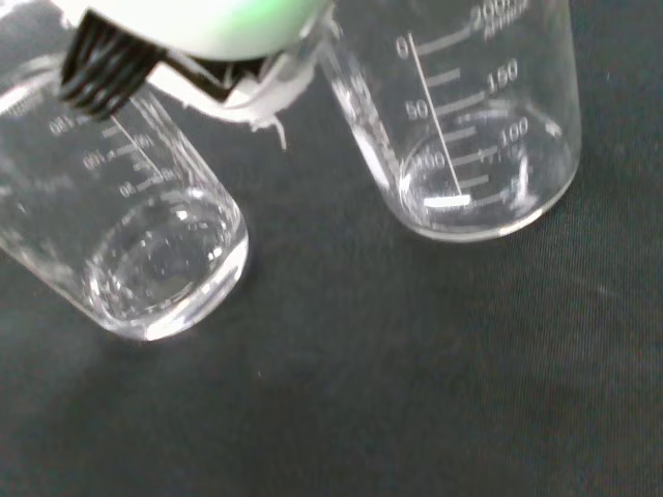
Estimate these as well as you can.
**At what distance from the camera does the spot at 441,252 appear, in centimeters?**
Maybe 19.3 centimeters.

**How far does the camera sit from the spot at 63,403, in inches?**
Its depth is about 8.4 inches.

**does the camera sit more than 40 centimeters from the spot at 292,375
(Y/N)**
N.

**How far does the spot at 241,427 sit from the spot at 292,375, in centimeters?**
About 2.0 centimeters, straight-line.

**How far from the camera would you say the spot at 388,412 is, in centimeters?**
The depth is 16.8 centimeters.

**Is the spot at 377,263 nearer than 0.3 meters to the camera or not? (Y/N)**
Y.

